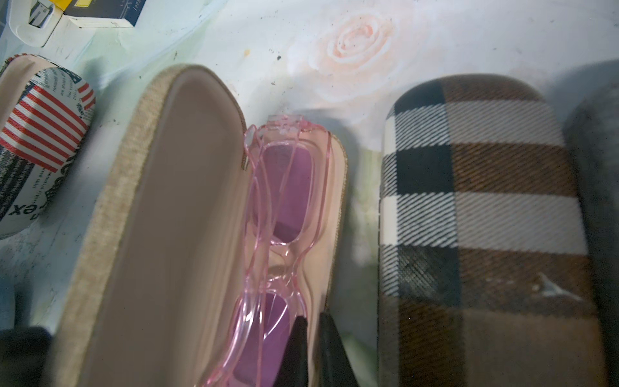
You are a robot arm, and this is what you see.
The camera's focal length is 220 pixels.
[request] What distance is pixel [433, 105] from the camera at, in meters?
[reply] 0.084 m
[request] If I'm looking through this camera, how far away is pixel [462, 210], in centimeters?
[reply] 7.2 cm
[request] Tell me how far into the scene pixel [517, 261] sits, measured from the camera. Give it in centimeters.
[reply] 6.5 cm
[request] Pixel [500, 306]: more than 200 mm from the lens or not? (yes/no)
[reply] No
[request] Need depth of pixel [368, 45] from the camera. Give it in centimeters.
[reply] 14.2 cm
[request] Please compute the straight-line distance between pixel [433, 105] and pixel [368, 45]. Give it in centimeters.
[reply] 8.3 cm
